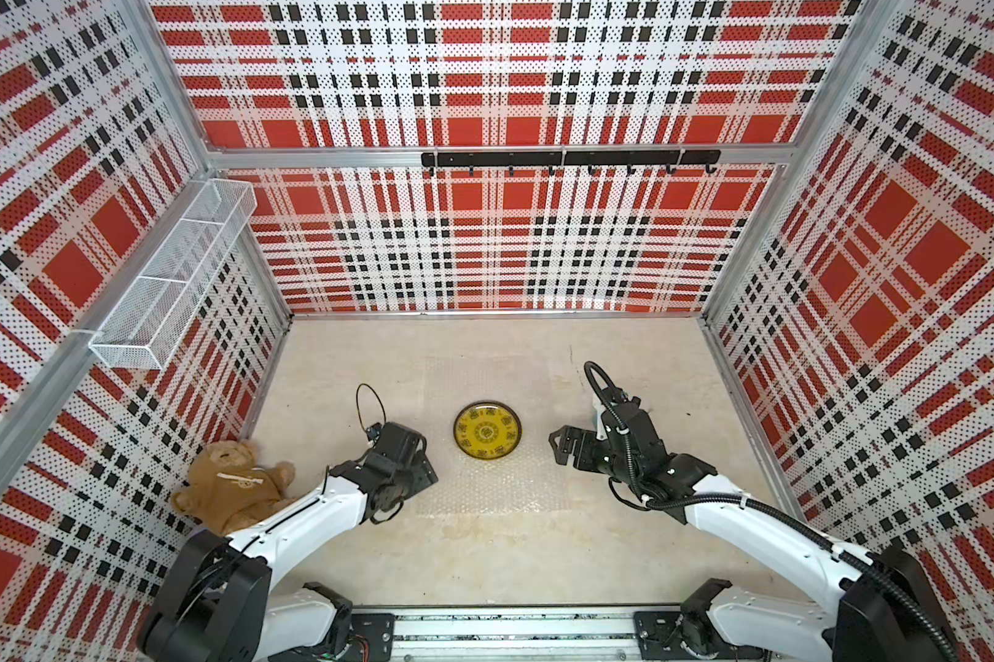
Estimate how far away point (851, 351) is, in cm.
81.2
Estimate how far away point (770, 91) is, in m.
0.840
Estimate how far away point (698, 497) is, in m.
0.556
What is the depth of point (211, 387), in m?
0.952
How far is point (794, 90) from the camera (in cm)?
83.9
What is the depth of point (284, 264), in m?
1.151
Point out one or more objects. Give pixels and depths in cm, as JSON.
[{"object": "white wire mesh basket", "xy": [137, 333], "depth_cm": 69.1}]
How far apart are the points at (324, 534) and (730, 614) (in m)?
0.545
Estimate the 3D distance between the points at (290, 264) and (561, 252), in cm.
69.3
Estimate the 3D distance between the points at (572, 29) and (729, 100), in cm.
33.1
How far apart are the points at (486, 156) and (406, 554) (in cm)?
78.7
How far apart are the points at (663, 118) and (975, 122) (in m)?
0.436
